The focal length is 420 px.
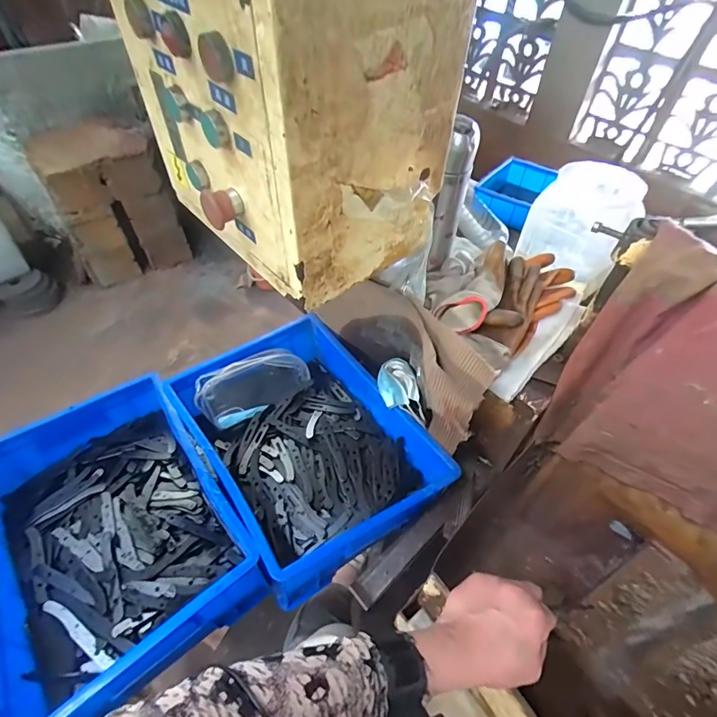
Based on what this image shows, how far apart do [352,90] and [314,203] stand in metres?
0.089

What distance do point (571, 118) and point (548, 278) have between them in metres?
2.218

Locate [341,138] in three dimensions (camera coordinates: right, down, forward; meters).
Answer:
(-0.014, -0.177, 0.337)

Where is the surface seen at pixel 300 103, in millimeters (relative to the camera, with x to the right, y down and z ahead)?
(-41, -180, 295)

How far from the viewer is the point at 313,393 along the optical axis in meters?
0.806

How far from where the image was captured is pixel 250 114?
1.073 ft

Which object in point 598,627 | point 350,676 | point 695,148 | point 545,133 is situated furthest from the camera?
point 545,133

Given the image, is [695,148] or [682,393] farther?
[695,148]

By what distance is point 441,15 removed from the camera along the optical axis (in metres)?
0.332

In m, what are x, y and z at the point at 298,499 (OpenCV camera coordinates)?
(-0.094, 0.221, 0.655)

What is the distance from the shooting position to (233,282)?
2.076m

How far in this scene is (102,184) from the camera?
184.9 cm

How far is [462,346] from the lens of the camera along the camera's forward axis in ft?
1.730

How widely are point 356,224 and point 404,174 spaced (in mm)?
69

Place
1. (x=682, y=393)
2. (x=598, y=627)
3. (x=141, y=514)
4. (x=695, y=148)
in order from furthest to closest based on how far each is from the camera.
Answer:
(x=695, y=148)
(x=141, y=514)
(x=598, y=627)
(x=682, y=393)

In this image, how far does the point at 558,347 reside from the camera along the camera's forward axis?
0.567m

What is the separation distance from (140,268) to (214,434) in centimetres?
185.4

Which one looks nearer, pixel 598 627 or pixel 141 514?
pixel 598 627

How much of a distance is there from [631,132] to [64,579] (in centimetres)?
274.9

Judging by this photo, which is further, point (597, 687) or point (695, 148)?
point (695, 148)

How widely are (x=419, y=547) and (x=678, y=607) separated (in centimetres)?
30.0

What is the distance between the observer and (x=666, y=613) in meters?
0.456

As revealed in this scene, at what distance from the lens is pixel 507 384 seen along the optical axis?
55.8 centimetres
